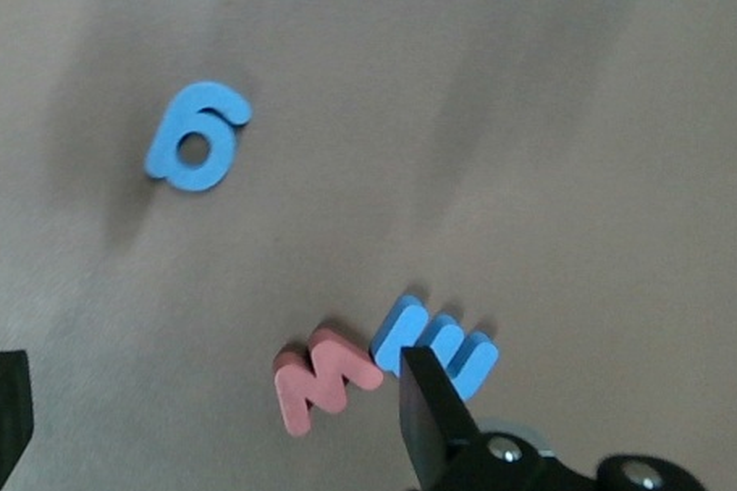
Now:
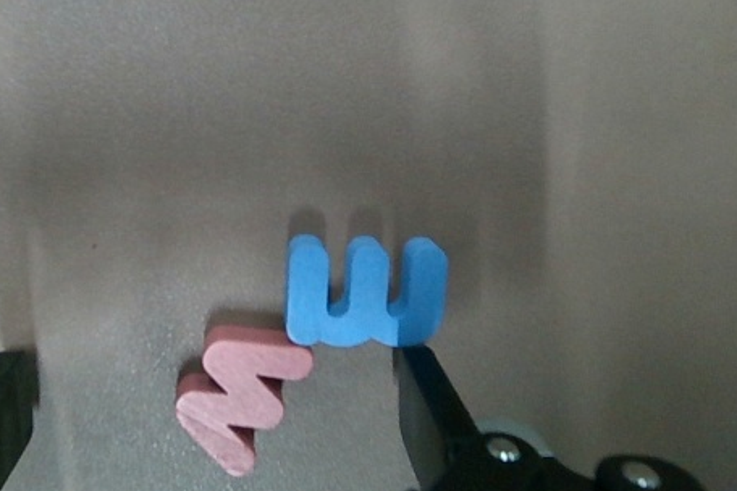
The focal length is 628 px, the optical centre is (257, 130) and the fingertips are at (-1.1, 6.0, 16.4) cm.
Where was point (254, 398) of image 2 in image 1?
[332, 388]
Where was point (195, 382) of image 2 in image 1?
[296, 360]
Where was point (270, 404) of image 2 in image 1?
[339, 397]
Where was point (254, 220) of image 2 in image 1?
[383, 273]
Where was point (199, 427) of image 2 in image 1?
[286, 392]
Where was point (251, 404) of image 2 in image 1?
[327, 391]
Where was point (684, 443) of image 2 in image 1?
out of view
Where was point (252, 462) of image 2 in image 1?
[306, 431]
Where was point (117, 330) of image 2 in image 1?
[262, 300]
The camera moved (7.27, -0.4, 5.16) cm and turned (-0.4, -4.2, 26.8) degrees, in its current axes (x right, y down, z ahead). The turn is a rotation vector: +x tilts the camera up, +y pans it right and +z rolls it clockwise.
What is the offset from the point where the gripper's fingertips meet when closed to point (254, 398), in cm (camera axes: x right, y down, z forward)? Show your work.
Same point in image 1: (332, 388)
Lens distortion: small
Without the rotation = (332, 388) rotated by (0.4, 4.2, -26.8) degrees = (487, 315)
Parallax in x = 487 - 254 = 233 px
Pixels from centre = 487 - 257 = 230 px
Depth = (focal length · move right - pixels from centre · move ahead) / parallax = (628 · 7.27 - 230 · 5.16) / 233 = (4565.56 - 1186.8) / 233 = 3378.76 / 233 = 14.5 cm
Right of the camera = (x - centre x) · depth / focal length = (254 - 257) · 14.5 / 628 = -0.1 cm
Down from the camera = (y - centre y) · depth / focal length = (398 - 130) · 14.5 / 628 = 6.2 cm
From the fingertips = (right, down, depth) - fingertips = (-0.1, 6.2, 14.5) - (-1.1, 6.0, 16.4) = (1.0, 0.2, -1.9) cm
Between the fingers? yes
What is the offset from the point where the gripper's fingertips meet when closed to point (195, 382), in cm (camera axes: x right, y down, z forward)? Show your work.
Same point in image 1: (296, 360)
Lens distortion: small
Without the rotation = (296, 360) rotated by (0.4, 4.2, -26.8) degrees = (441, 305)
Parallax in x = 441 - 195 = 246 px
Pixels from centre = 441 - 257 = 184 px
Depth = (focal length · move right - pixels from centre · move ahead) / parallax = (628 · 7.27 - 184 · 5.16) / 246 = (4565.56 - 949.44) / 246 = 3616.12 / 246 = 14.7 cm
Right of the camera = (x - centre x) · depth / focal length = (195 - 257) · 14.7 / 628 = -1.5 cm
Down from the camera = (y - centre y) · depth / focal length = (382 - 130) · 14.7 / 628 = 5.9 cm
From the fingertips = (right, down, depth) - fingertips = (-1.5, 5.9, 14.7) - (-1.1, 6.0, 16.4) = (-0.4, -0.1, -1.7) cm
Between the fingers? yes
